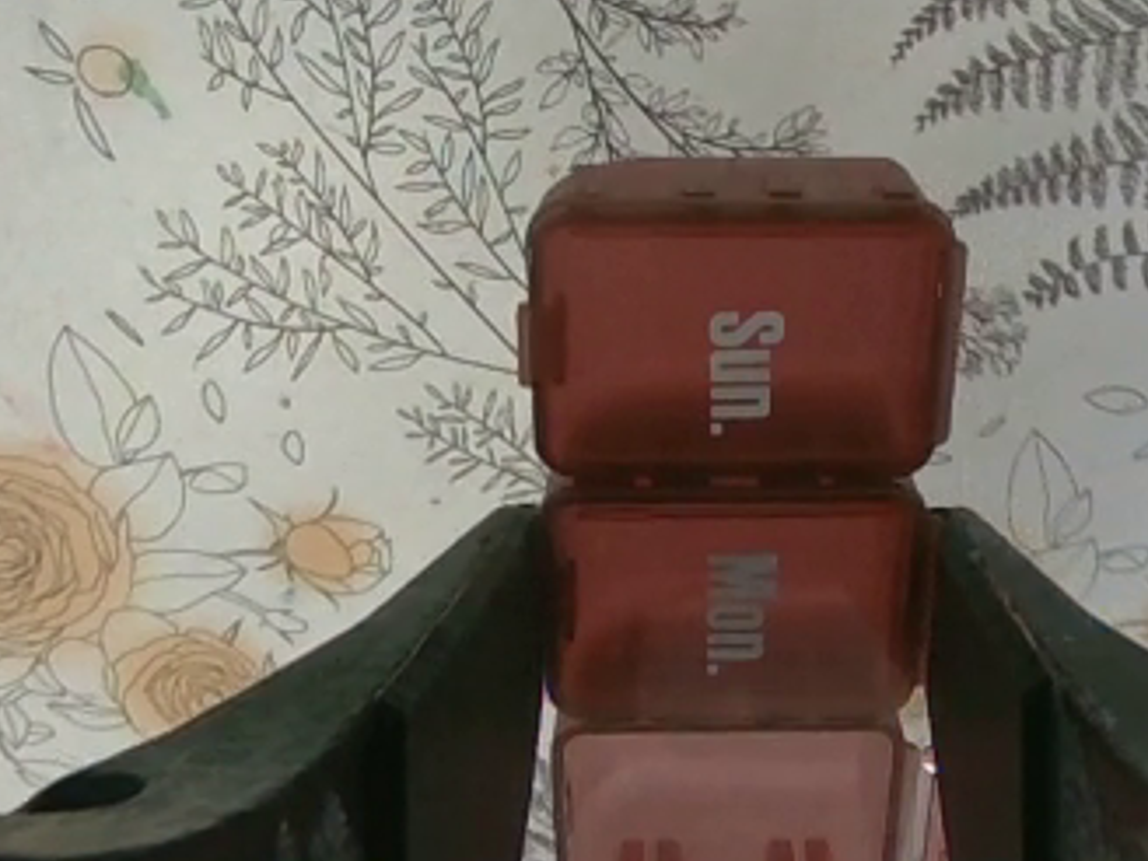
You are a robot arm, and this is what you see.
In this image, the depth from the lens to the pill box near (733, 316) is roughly 125 mm.
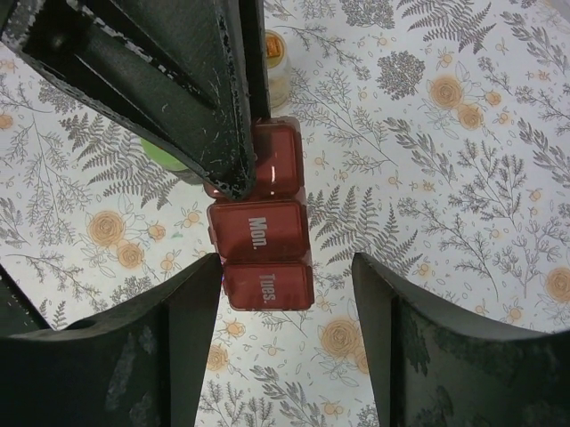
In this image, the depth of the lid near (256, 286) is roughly 153 mm.
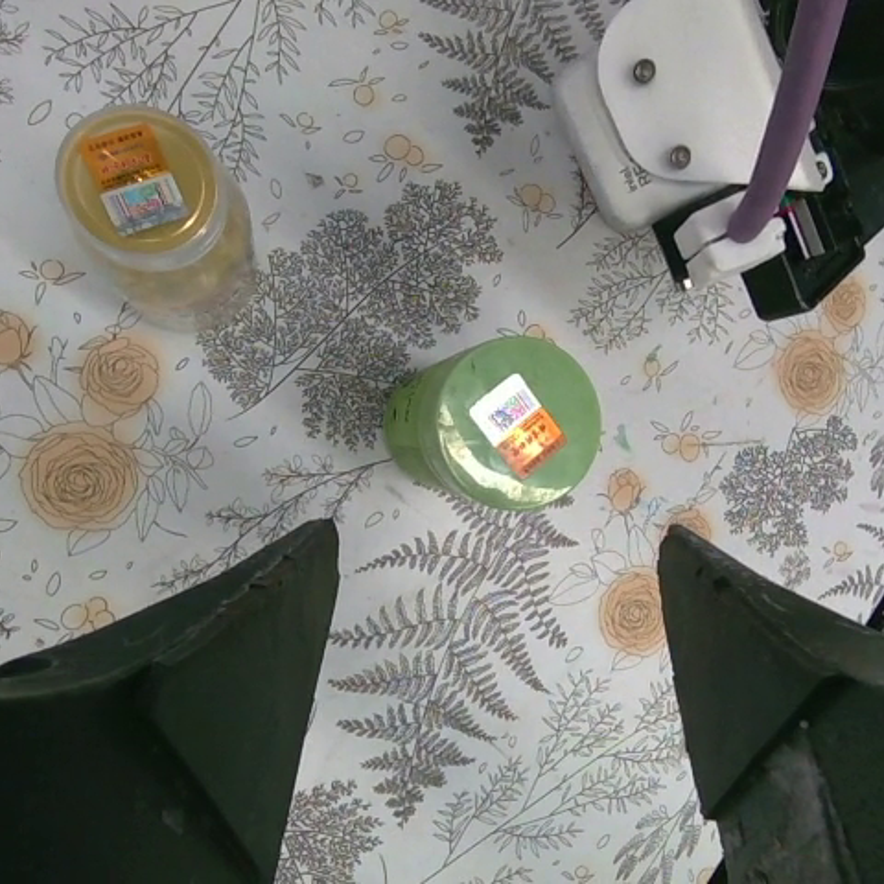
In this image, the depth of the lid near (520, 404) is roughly 201 mm.
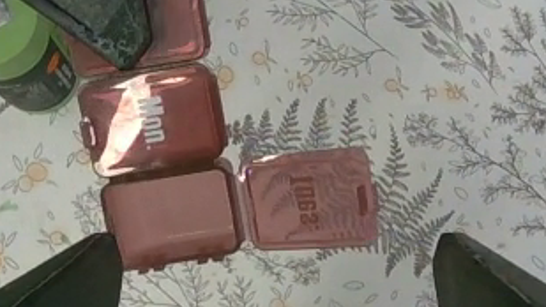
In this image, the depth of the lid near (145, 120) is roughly 195 mm.
